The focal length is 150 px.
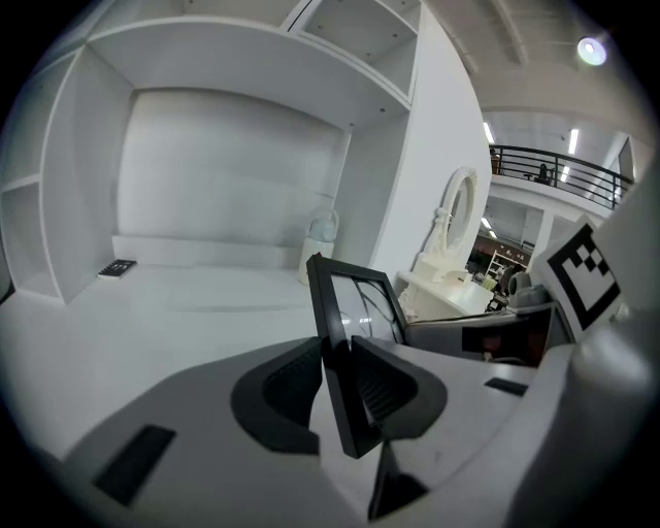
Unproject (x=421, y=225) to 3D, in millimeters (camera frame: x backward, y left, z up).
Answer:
(-799, -500, 210)

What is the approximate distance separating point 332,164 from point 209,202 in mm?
389

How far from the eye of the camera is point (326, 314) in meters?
0.109

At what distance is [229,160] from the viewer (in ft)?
1.082

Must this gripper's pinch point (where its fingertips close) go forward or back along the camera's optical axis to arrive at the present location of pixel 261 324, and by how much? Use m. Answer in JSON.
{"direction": "forward", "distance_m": 0.158}

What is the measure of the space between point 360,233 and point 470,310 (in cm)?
66.1

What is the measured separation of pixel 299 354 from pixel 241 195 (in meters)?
0.455

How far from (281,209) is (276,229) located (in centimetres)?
6.2

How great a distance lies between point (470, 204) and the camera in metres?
0.980

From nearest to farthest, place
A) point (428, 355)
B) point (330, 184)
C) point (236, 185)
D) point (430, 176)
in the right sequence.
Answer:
point (428, 355) < point (236, 185) < point (330, 184) < point (430, 176)

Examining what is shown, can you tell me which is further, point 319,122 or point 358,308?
point 319,122

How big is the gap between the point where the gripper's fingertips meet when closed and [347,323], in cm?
1.0

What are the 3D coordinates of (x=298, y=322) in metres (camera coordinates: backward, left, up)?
(-0.303, 0.070, -0.123)

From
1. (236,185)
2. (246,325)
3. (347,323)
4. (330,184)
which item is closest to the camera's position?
(347,323)

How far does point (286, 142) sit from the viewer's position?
37.6 cm

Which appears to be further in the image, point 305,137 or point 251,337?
point 305,137

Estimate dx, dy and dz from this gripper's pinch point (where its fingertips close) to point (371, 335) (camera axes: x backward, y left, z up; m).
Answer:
(-0.013, -0.025, -0.009)

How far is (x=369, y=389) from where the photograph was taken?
0.253 feet

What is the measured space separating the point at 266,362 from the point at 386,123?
0.491m

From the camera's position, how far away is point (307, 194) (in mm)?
470

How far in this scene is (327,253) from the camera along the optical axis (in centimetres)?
40.2

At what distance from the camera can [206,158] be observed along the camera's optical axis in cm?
29.8

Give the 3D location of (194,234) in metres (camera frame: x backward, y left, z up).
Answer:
(-0.353, 0.393, 0.079)

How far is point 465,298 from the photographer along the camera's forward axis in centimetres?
70.8

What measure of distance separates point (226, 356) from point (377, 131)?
1.887 feet

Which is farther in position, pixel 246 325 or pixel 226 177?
pixel 226 177

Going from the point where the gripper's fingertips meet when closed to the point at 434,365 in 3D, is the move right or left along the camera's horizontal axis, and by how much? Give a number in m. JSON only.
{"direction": "right", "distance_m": 0.040}
